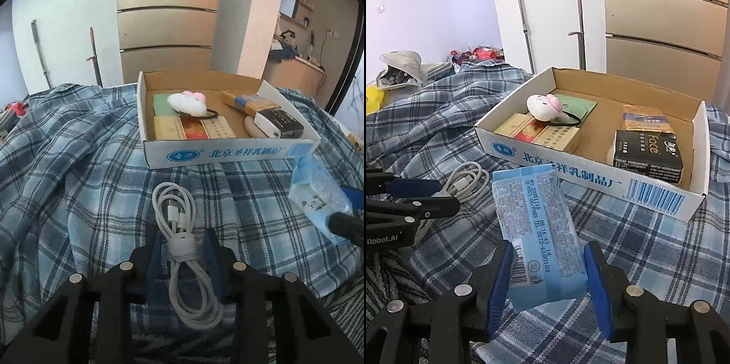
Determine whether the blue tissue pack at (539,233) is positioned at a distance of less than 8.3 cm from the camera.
No.
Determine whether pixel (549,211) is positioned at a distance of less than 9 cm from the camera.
No.
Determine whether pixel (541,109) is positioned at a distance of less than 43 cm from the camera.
Yes.
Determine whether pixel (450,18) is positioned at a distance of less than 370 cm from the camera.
Yes.
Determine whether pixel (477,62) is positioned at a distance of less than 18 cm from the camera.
No.
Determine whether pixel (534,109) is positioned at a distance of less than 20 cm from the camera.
No.
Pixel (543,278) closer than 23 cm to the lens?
Yes.
